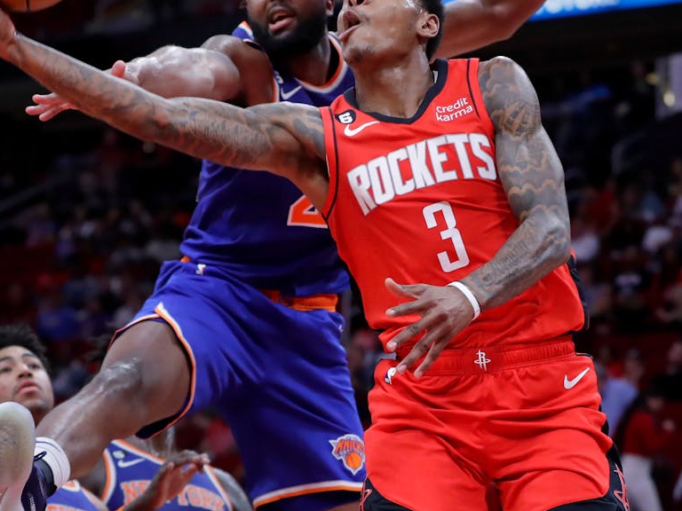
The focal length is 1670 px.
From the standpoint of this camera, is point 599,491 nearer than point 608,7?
Yes

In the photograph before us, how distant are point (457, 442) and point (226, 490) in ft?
9.09

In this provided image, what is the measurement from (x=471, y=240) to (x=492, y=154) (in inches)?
10.8

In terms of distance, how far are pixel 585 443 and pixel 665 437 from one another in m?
8.92

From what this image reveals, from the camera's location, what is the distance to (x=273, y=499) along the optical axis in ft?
20.3

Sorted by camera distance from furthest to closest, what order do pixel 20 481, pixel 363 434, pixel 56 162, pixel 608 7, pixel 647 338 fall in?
pixel 56 162 > pixel 608 7 > pixel 647 338 > pixel 363 434 > pixel 20 481

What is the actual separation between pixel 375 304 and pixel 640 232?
42.6 ft

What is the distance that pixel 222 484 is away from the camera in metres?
7.37

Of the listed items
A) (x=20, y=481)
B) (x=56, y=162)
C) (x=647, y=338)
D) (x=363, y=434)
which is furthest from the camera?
(x=56, y=162)

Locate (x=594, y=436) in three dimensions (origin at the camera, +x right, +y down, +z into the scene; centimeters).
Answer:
(73, 52, 484)

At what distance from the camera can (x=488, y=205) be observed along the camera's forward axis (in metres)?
4.94

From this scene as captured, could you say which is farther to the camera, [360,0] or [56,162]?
[56,162]

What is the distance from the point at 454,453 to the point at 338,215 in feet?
2.64

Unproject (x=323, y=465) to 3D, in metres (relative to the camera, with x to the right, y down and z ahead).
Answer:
(-0.06, 0.77, 6.13)

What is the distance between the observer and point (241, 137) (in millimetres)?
5043

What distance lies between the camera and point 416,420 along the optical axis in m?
4.81

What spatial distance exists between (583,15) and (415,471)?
17.5 metres

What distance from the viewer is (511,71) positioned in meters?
5.08

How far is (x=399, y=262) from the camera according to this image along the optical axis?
494cm

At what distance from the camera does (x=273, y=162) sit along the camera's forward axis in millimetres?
5124

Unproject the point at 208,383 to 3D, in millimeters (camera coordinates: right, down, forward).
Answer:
(-452, 437, 5708)

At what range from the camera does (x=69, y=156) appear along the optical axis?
26.3m

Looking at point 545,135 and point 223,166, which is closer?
point 545,135
